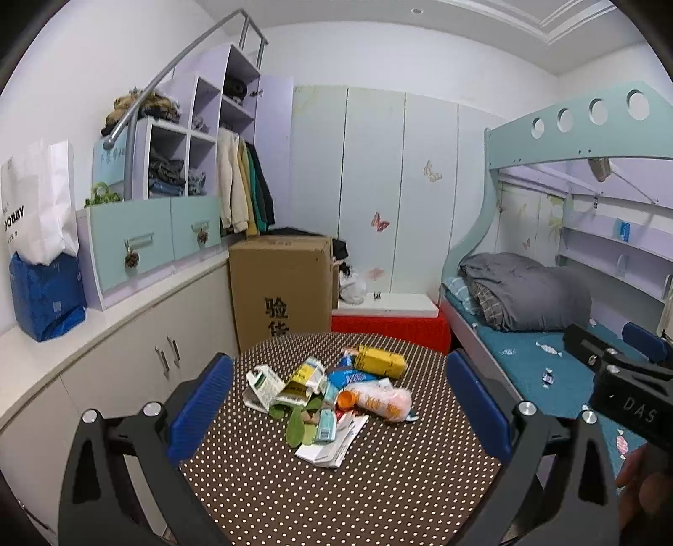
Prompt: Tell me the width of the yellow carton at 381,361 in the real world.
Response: 5.1 cm.

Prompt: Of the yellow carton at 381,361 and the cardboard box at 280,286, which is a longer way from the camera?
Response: The cardboard box.

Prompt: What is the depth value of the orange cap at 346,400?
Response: 38.9 cm.

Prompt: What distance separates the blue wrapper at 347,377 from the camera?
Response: 44.4 cm.

